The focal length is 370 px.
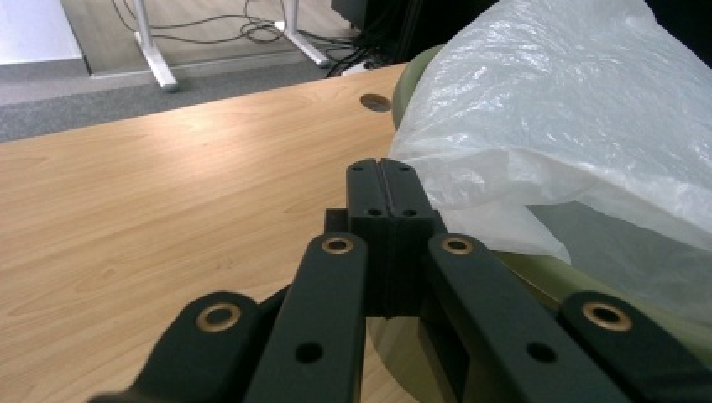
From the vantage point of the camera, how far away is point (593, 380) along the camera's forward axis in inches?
1.81

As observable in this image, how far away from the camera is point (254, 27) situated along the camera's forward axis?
206.6 centimetres

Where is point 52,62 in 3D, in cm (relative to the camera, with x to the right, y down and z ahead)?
(-114.4, -52.3, 136.5)

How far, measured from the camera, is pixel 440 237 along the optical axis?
8.1 centimetres

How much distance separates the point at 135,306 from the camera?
277mm

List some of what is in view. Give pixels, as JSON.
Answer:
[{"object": "green bin", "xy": [588, 284]}]

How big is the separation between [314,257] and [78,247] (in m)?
0.319

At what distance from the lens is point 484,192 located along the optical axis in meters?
0.131

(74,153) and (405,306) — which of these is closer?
(405,306)

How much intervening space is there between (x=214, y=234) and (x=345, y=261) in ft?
0.958

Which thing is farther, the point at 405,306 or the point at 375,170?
the point at 375,170

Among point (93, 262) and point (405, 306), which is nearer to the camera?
point (405, 306)

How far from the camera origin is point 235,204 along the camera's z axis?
0.364m

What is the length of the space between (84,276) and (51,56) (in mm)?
1563

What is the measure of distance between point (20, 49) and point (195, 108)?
1.378 metres

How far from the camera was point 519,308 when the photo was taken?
59mm

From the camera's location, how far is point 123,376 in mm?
244

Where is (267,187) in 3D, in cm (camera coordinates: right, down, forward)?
(-9.4, -1.5, 38.8)
